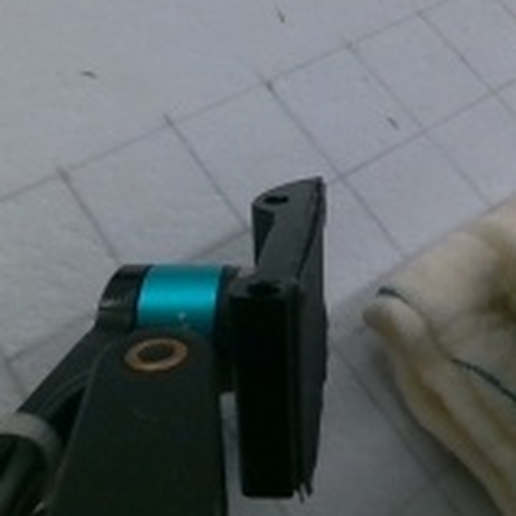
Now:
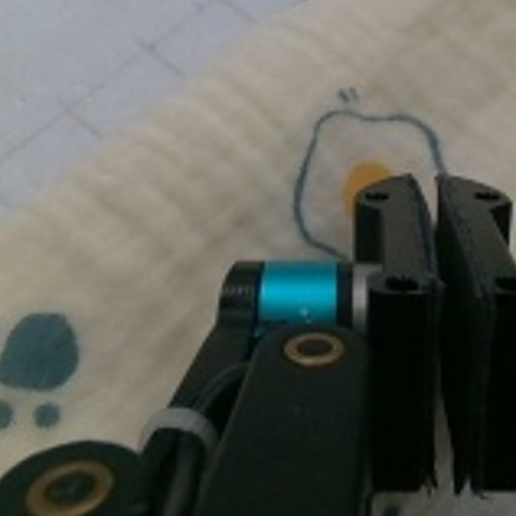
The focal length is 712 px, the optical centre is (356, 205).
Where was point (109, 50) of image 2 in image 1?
out of view
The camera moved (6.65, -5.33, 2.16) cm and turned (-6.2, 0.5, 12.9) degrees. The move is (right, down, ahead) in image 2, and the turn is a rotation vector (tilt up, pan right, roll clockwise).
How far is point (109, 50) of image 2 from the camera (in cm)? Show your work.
In image 1: out of view, so can't triangulate
Depth by eye ≈ 13.8 cm
